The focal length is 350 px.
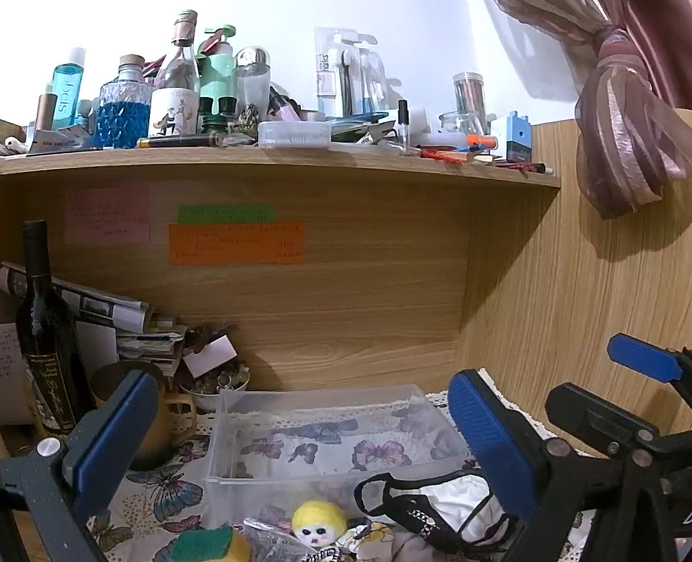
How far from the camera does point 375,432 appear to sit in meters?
0.447

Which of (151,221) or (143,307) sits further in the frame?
(151,221)

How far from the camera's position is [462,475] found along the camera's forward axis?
287 mm

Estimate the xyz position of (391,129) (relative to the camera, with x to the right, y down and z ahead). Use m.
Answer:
(0.050, -0.152, 0.329)

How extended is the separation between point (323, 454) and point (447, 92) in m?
0.631

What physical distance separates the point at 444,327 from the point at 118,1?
83.6 centimetres

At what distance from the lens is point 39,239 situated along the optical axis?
0.232 metres

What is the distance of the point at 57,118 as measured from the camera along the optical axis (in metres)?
0.270

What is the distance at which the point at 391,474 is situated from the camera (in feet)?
0.929

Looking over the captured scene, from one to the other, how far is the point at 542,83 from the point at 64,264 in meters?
0.813

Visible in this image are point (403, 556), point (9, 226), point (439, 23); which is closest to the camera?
point (403, 556)

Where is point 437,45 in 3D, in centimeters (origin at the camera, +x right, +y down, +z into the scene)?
(19.1, -44.4, 54.3)

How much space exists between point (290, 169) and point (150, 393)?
280mm

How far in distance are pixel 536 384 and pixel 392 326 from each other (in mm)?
270

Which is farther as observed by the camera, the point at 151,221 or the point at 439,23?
the point at 439,23

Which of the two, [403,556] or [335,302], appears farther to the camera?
[335,302]

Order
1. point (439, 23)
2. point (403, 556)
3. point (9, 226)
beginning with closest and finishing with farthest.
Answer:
1. point (403, 556)
2. point (9, 226)
3. point (439, 23)

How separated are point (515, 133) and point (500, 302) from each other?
0.887 feet

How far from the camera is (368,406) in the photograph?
1.626 ft

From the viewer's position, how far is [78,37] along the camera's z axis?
0.334 metres

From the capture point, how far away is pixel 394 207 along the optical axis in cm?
56.0

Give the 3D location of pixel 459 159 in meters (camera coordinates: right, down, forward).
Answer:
(0.127, -0.131, 0.354)

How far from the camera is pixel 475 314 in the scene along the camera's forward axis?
2.006ft
